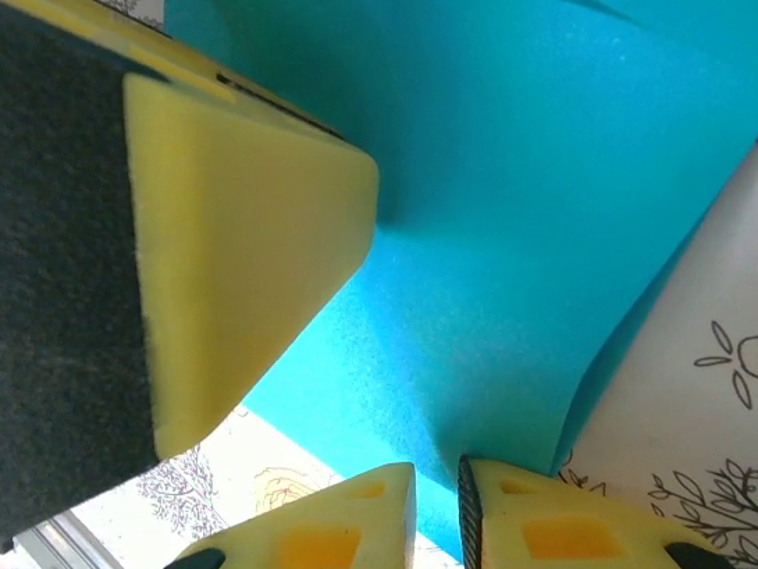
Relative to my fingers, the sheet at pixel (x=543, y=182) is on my right.
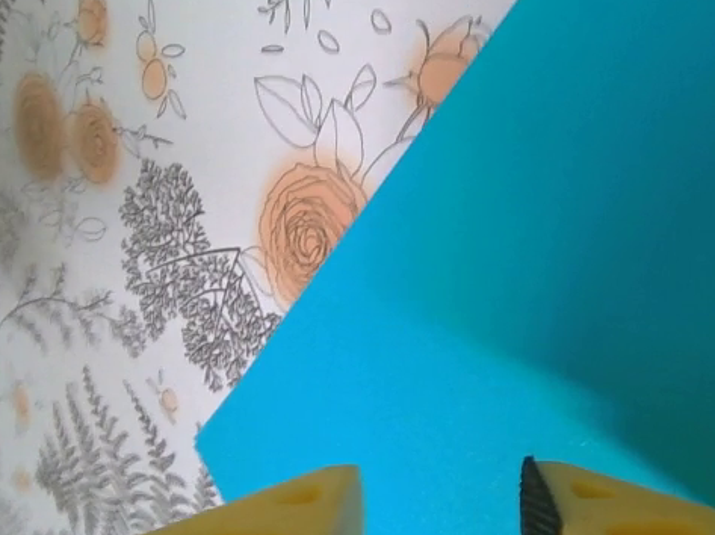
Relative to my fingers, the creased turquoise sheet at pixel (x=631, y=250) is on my right.
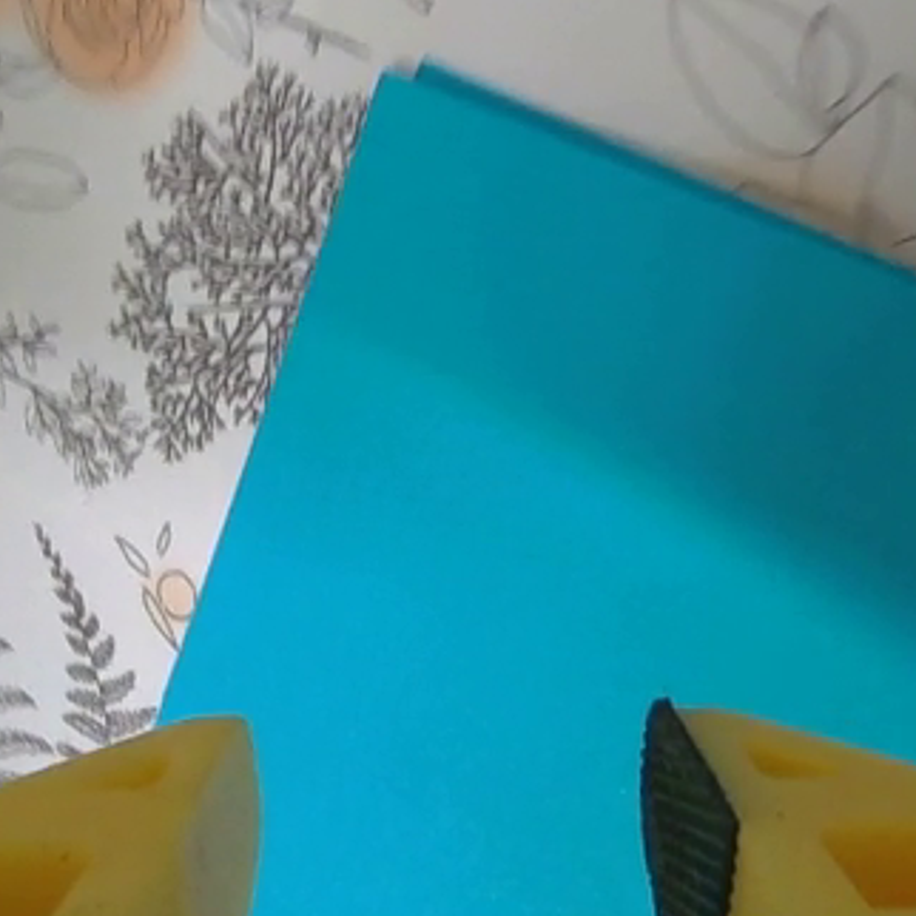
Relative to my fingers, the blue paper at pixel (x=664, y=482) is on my right.
